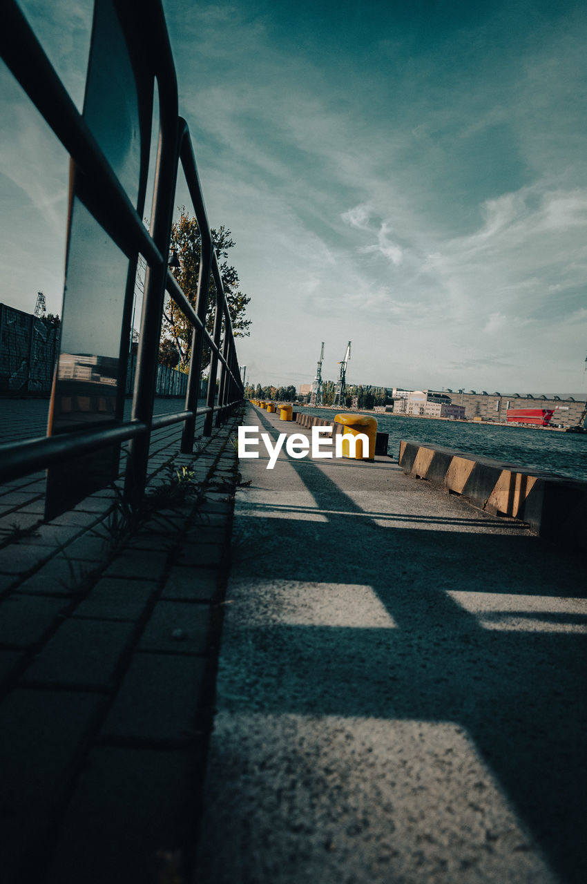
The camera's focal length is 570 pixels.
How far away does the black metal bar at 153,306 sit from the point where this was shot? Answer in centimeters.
157.8 cm.
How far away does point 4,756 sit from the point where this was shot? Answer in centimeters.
93.0 cm.
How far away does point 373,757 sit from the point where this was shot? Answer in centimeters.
97.1 cm.
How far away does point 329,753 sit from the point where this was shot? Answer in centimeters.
97.1 cm.
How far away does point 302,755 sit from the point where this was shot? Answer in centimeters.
96.4 cm.
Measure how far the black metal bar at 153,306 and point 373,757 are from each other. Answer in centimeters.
121.4 cm.
